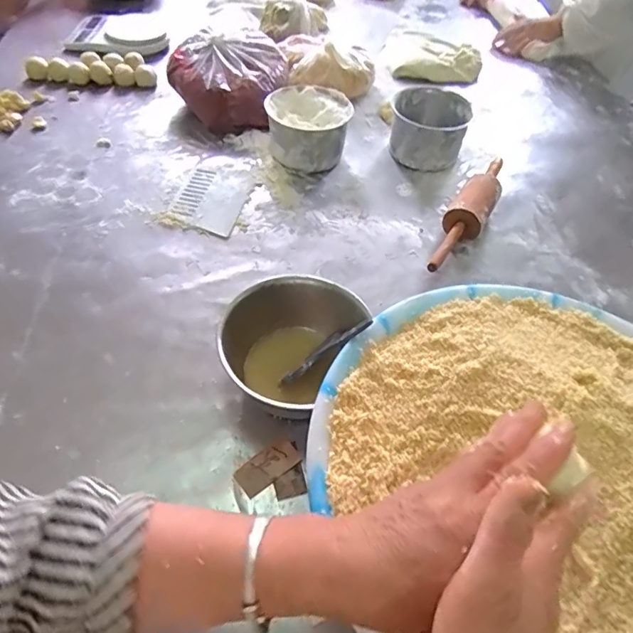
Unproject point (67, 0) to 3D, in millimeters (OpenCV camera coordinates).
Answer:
(-632, -804, 1187)

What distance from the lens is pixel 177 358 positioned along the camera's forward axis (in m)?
0.601

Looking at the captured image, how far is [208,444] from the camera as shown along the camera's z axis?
0.530 m

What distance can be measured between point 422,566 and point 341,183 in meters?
0.683

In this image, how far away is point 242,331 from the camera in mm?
592

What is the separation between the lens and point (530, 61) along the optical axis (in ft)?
3.784

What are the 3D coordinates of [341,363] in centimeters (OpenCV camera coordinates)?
(2.4, 4.5, 44.9)

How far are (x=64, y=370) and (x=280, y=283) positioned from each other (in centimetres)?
28.4

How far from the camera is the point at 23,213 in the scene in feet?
2.410

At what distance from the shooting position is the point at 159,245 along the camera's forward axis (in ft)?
2.345

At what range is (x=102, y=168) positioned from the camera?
31.91 inches

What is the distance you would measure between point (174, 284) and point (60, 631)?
1.527 feet

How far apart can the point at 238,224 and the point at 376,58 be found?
624 mm

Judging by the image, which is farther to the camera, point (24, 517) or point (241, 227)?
point (241, 227)

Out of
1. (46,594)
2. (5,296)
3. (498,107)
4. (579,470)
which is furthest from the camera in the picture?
(498,107)

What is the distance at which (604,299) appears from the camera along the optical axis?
769 mm

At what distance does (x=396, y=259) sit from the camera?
2.291 feet

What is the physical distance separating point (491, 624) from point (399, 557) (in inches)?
2.29

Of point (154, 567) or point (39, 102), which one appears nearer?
point (154, 567)

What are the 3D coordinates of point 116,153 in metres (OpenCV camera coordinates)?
(-0.354, -0.287, 0.825)

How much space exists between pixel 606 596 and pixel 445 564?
18.8 centimetres

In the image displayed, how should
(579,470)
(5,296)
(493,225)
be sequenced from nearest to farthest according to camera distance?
(579,470) → (5,296) → (493,225)
